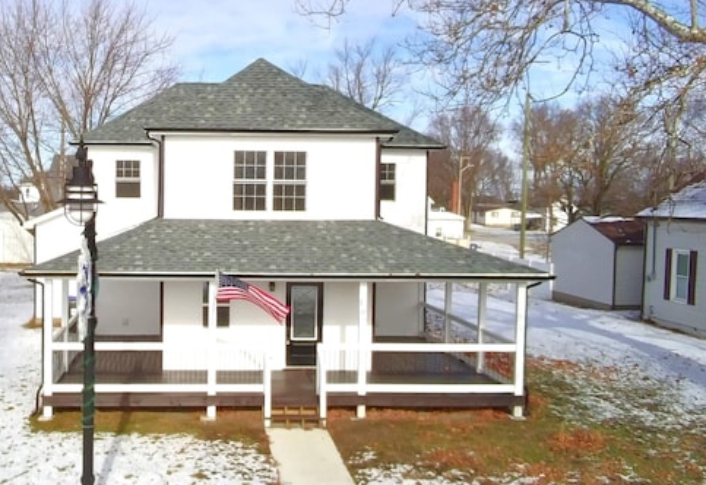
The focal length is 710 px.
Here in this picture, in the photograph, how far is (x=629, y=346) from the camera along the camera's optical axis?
20.2m

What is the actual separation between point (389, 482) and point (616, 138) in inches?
233

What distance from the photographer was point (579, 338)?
21.3 m

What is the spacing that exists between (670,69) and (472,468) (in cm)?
620

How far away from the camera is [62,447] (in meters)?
10.4

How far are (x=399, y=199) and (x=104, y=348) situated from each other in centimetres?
927

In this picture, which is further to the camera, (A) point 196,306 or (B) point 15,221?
(B) point 15,221

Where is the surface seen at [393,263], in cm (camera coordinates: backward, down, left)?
(-1295, 39, -74)

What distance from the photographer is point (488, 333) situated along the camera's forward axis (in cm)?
1450

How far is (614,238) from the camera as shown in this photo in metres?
27.8

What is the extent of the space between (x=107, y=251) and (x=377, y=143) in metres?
5.91

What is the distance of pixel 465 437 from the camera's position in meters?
11.6

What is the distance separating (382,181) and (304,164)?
13.9ft

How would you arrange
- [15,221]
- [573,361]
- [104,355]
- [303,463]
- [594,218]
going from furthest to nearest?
[15,221] → [594,218] → [573,361] → [104,355] → [303,463]

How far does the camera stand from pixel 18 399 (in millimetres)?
12886

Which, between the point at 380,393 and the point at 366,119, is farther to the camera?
the point at 366,119

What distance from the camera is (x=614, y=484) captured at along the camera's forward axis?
9839mm

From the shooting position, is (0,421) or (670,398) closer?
(0,421)

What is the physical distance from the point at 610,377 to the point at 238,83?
1089cm

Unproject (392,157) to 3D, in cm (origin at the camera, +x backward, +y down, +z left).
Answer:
(-1866, -223, -103)

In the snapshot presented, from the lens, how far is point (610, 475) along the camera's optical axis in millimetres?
10161

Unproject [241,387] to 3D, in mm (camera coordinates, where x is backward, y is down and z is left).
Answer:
(-12290, 2530, 1935)

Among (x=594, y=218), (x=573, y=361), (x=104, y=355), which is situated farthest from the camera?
(x=594, y=218)
